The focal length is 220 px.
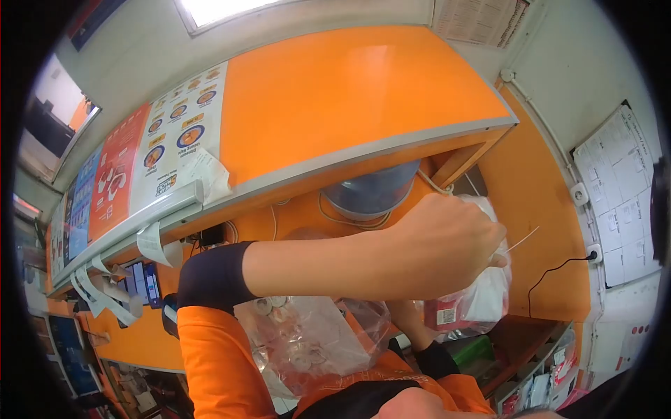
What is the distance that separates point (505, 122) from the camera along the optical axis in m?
0.271

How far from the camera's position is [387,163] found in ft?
0.969

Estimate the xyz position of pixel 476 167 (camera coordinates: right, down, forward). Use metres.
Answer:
(0.791, -0.249, 1.044)

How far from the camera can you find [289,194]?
0.287 meters

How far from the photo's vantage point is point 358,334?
28.5 centimetres

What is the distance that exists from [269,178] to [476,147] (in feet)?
1.309

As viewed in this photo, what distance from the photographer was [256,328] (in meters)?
0.288

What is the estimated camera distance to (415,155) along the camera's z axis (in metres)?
0.295

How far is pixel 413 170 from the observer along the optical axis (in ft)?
1.182

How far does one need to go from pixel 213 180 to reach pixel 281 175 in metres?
0.092

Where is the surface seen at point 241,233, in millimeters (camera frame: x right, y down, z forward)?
(-288, 67, 581)

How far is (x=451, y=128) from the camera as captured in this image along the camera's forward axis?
25.8 cm

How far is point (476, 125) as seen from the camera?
0.867 ft

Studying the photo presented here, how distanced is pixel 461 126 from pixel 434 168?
403 millimetres

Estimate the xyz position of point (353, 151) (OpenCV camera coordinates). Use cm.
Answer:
(1.6, -7.1, 24.8)
